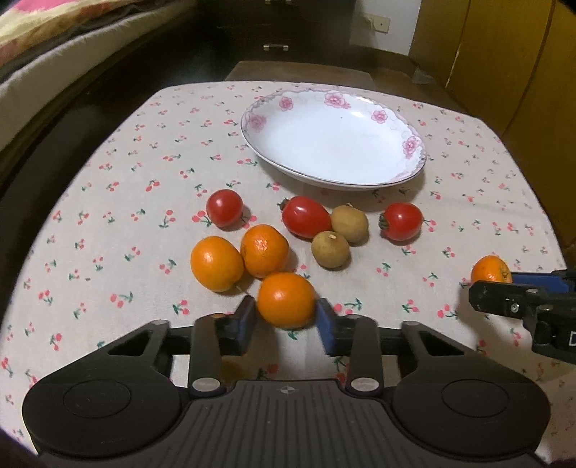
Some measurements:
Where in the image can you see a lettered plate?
No lettered plate in view, so I can't say.
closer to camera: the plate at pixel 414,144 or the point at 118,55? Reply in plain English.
The plate at pixel 414,144 is nearer.
